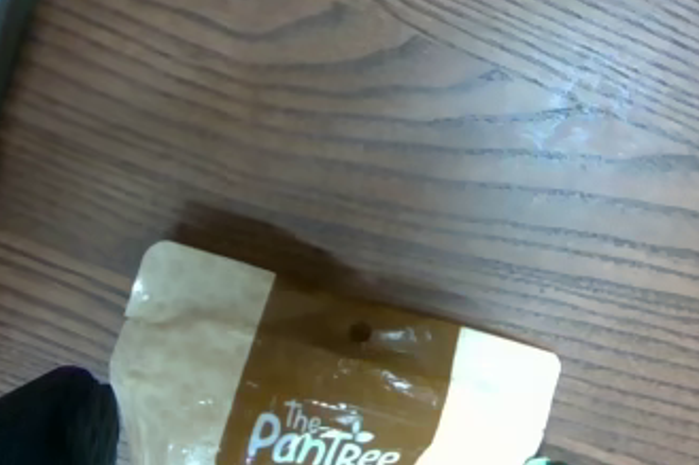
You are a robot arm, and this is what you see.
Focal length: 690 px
Does reaching the Pantree pouch mean moving the hand left or right? Answer in a sentence.
To bring the tool in line with the Pantree pouch, nudge it left.

Where is the Pantree pouch vertically relative to where my hand is pointing, in the wrist camera image (centimetres)? Round it. Answer in a sentence.
In the end effector frame, the vertical misalignment between the approach axis and the Pantree pouch is 10 cm down.

Tell me how far into the scene the Pantree pouch sits, measured from the camera. Answer in centimetres. Round it. Answer in a sentence.
The picture puts the Pantree pouch at a depth of 23 cm.

